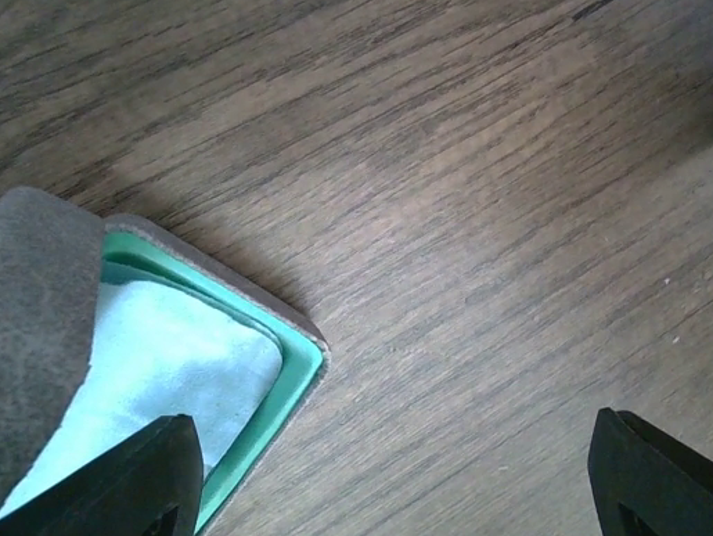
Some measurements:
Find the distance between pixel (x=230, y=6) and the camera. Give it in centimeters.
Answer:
12.5 centimeters.
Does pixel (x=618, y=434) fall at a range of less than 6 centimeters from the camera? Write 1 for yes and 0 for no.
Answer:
0
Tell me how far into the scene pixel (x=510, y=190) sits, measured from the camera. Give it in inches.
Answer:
6.4 inches.
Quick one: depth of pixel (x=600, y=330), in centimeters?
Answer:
19.1 centimeters.
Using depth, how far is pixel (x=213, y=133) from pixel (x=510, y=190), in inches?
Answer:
3.4 inches.
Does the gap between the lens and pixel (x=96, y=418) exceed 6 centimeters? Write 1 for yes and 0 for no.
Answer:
1
